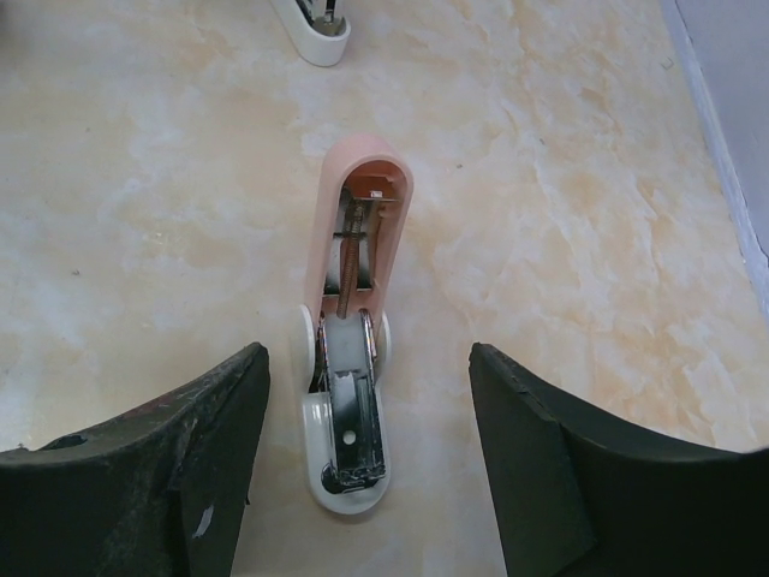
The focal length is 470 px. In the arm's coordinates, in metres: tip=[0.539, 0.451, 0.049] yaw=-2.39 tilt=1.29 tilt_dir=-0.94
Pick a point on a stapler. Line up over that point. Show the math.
Stapler: at (340, 335)
Where the gripper would land: (372, 356)
Error right in the picture ≈ -0.011 m
Error up in the picture ≈ 0.004 m
Picture right, in the arm's axes = (cos(yaw), sin(yaw)) = (cos(-2.39), sin(-2.39)) = (-0.731, -0.683)
Picture up, in the arm's axes = (-sin(yaw), cos(yaw)) = (0.683, -0.731)
Move = error right · picture right + error up · picture up = -0.011 · (-0.731, -0.683) + 0.004 · (0.683, -0.731) = (0.011, 0.005) m
Target = tip + move = (0.539, 0.451) + (0.011, 0.005) = (0.550, 0.456) m
Distance to move = √(0.011² + 0.005²) = 0.012 m
Already lined up (within 0.02 m)? 0.012 < 0.02, so yes
